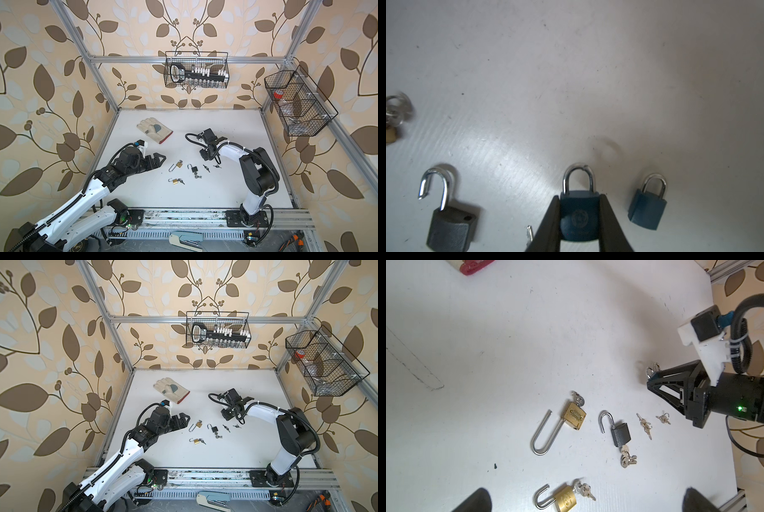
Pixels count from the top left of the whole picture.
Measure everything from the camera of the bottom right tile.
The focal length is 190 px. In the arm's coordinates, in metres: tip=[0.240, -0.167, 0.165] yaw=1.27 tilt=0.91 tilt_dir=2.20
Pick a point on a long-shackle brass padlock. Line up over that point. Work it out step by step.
Long-shackle brass padlock: pixel (573, 419)
Spot straight below the gripper: (499, 465)
Offset right in the image ≈ 0.087 m
Offset up in the image ≈ 0.050 m
Image right, in the arm's axes = (cos(yaw), sin(yaw)) = (cos(1.27), sin(1.27)) = (0.296, 0.955)
Image up, in the arm's axes = (-sin(yaw), cos(yaw)) = (-0.955, 0.296)
Move = offset right * image right + offset up * image up = 0.087 * (0.296, 0.955) + 0.050 * (-0.955, 0.296) = (-0.022, 0.098) m
Goal = tip + move = (0.240, -0.167) + (-0.022, 0.098) = (0.218, -0.069) m
Distance to move = sqrt((-0.022)^2 + 0.098^2) = 0.100 m
Lined up already (within 0.02 m)? 0.100 >= 0.02, so no
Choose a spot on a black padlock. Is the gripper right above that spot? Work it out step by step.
Black padlock: pixel (620, 434)
Spot straight below the gripper: (499, 465)
Offset right in the image ≈ 0.180 m
Offset up in the image ≈ 0.032 m
Image right, in the arm's axes = (cos(yaw), sin(yaw)) = (cos(1.27), sin(1.27)) = (0.296, 0.955)
Image up, in the arm's axes = (-sin(yaw), cos(yaw)) = (-0.955, 0.296)
Move = offset right * image right + offset up * image up = 0.180 * (0.296, 0.955) + 0.032 * (-0.955, 0.296) = (0.023, 0.181) m
Goal = tip + move = (0.240, -0.167) + (0.023, 0.181) = (0.263, 0.014) m
Distance to move = sqrt(0.023^2 + 0.181^2) = 0.182 m
Lined up (within 0.02 m)? 0.182 >= 0.02, so no
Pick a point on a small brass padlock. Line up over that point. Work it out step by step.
Small brass padlock: pixel (564, 500)
Spot straight below the gripper: (499, 465)
Offset right in the image ≈ 0.078 m
Offset up in the image ≈ -0.045 m
Image right, in the arm's axes = (cos(yaw), sin(yaw)) = (cos(1.27), sin(1.27)) = (0.296, 0.955)
Image up, in the arm's axes = (-sin(yaw), cos(yaw)) = (-0.955, 0.296)
Move = offset right * image right + offset up * image up = 0.078 * (0.296, 0.955) + (-0.045) * (-0.955, 0.296) = (0.066, 0.061) m
Goal = tip + move = (0.240, -0.167) + (0.066, 0.061) = (0.306, -0.106) m
Distance to move = sqrt(0.066^2 + 0.061^2) = 0.090 m
Lined up already (within 0.02 m)? 0.090 >= 0.02, so no
